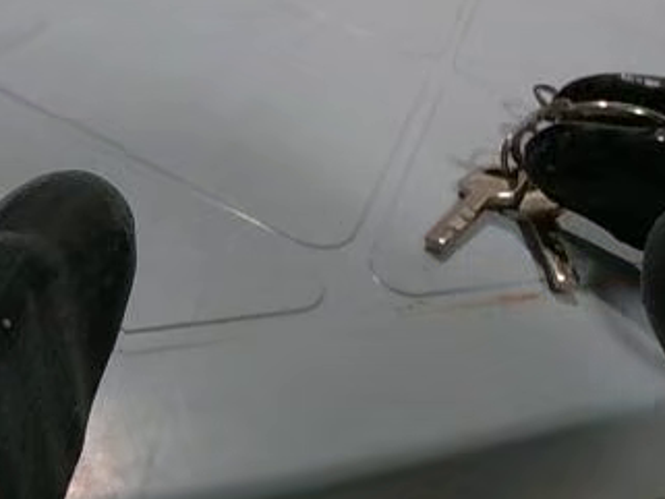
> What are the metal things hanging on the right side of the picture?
Keys on a ring
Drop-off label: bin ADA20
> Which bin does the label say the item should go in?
Bin ADA20
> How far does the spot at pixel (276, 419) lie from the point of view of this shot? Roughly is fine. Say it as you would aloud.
one hundred forty-five millimetres
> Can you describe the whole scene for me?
A black gripper finger reaches in from the left, and more black shapes are at the right edge, next to a metal ring with small metal keys. Below them is a smooth grey surface marked with thin lines that have rounded corners. There is also a faint orange-brown mark on the surface near the keys.
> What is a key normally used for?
It is normally used to open or close a lock.
